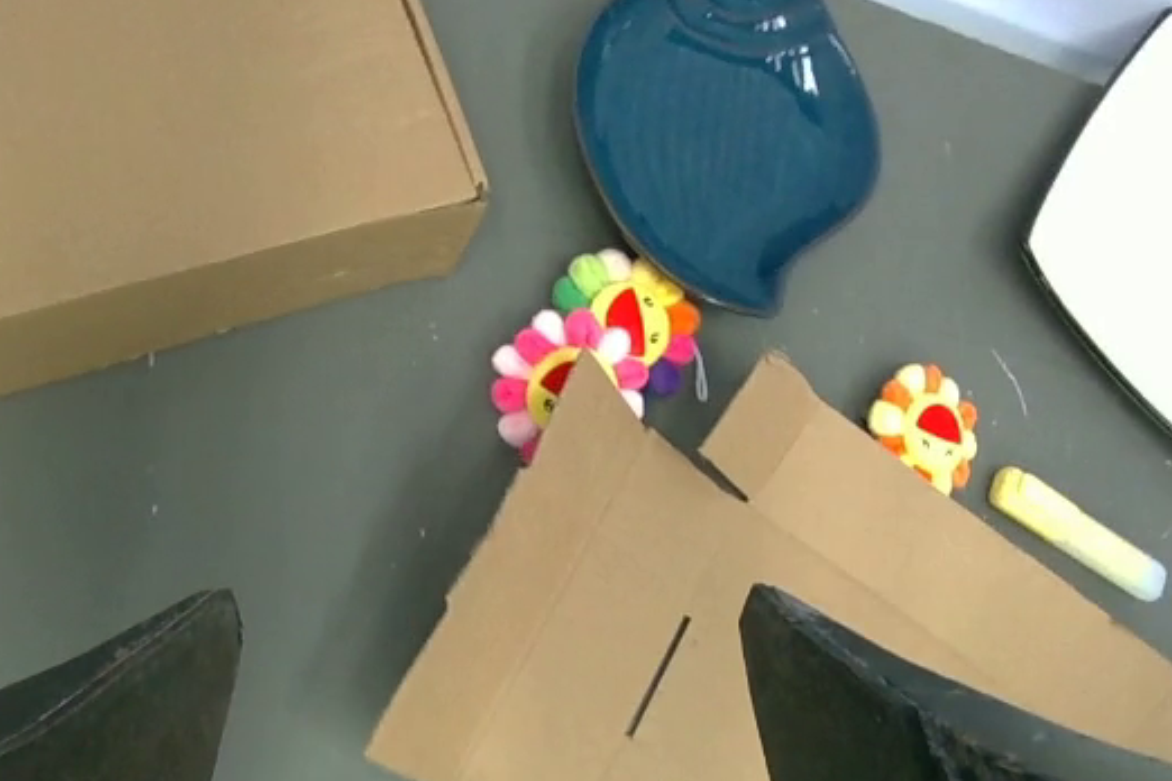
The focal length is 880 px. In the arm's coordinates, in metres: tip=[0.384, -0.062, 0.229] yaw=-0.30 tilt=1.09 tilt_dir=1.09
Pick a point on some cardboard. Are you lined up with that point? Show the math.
Cardboard: pixel (37, 169)
Spot straight below the gripper: (321, 641)
Error right in the picture ≈ -0.103 m
Error up in the picture ≈ 0.145 m
Picture right, in the arm's axes = (cos(yaw), sin(yaw)) = (cos(-0.30), sin(-0.30)) = (0.955, -0.296)
Picture up, in the arm's axes = (-sin(yaw), cos(yaw)) = (0.296, 0.955)
Move = error right × picture right + error up × picture up = -0.103 × (0.955, -0.296) + 0.145 × (0.296, 0.955) = (-0.055, 0.169) m
Target = tip + move = (0.384, -0.062) + (-0.055, 0.169) = (0.329, 0.107) m
Distance to move = √((-0.055)² + 0.169²) = 0.178 m
Lined up (within 0.02 m)? 0.178 ≥ 0.02, so no
